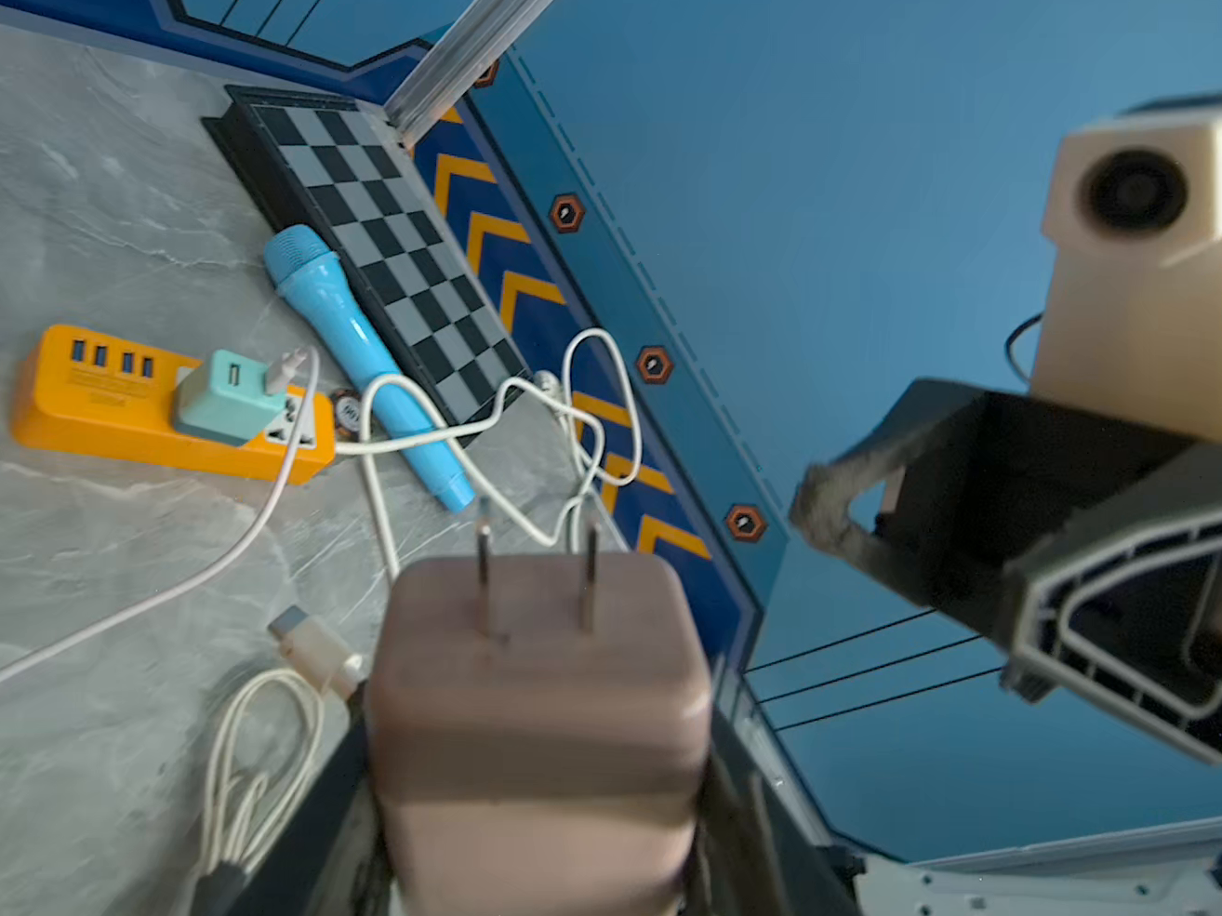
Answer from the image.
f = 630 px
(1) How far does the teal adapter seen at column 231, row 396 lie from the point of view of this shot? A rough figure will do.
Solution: 309 mm
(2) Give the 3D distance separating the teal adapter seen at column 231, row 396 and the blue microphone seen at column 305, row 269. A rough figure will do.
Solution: 156 mm
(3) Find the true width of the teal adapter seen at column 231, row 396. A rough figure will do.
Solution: 54 mm
